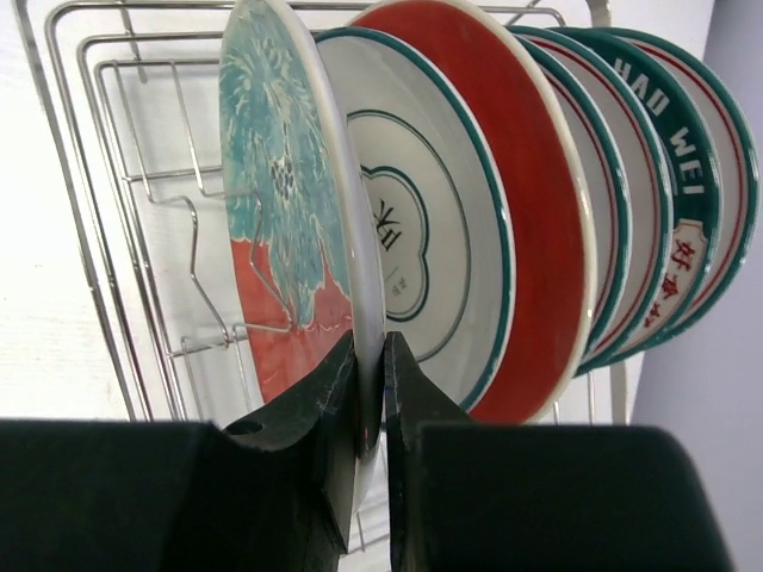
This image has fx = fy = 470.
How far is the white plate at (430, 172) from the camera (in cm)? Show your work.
Physical size ≈ 14.7 cm
Opposite edges: (389, 34), (480, 397)
Size in the image = √((480 - 389)² + (397 - 34)²) = 374 px
Distance from the camera = focal length × physical size / size in the image = 470 × 14.7 / 374 = 18.5 cm
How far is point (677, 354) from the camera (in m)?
0.519
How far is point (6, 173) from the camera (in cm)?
26.1
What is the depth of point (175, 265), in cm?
30.3
